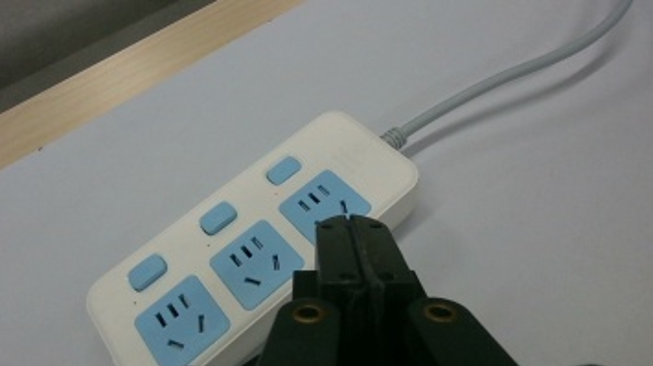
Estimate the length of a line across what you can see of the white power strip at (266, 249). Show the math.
True size ≈ 16.6 cm
Endpoints: (115, 361), (397, 153)
Apparent size = √((397 - 115)² + (361 - 153)²) = 350 px
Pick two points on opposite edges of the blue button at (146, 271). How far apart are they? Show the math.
True size ≈ 1.8 cm
Endpoints: (130, 284), (163, 260)
Apparent size = √((163 - 130)² + (284 - 260)²) = 41 px
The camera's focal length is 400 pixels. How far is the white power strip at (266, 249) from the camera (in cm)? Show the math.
Depth = focal length · true size / apparent size = 400 · 16.6 / 350 = 19.0 cm
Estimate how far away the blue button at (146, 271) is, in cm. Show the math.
Depth = focal length · true size / apparent size = 400 · 1.8 / 41 = 17.6 cm
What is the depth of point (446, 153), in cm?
24.3
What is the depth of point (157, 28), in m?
1.589
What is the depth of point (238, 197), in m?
0.207
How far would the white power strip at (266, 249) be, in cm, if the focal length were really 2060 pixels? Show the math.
Depth = focal length · true size / apparent size = 2060 · 16.6 / 350 = 97.7 cm
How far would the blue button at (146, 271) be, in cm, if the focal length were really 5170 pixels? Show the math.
Depth = focal length · true size / apparent size = 5170 · 1.8 / 41 = 227.0 cm
